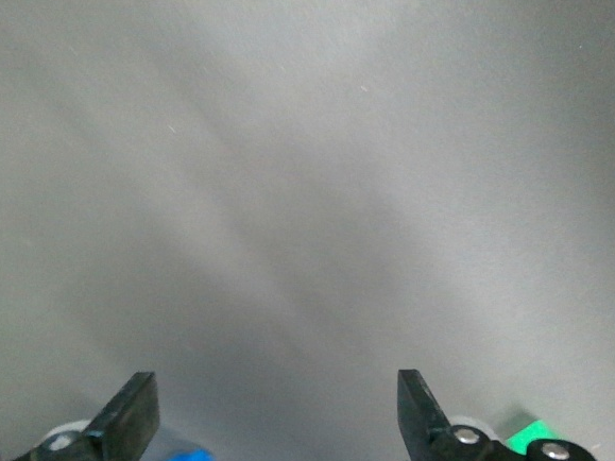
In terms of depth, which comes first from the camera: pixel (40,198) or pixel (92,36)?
pixel (92,36)
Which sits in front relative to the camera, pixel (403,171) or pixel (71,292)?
pixel (403,171)
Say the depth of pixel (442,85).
roughly 0.267 m
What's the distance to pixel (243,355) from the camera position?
roughly 0.354 m
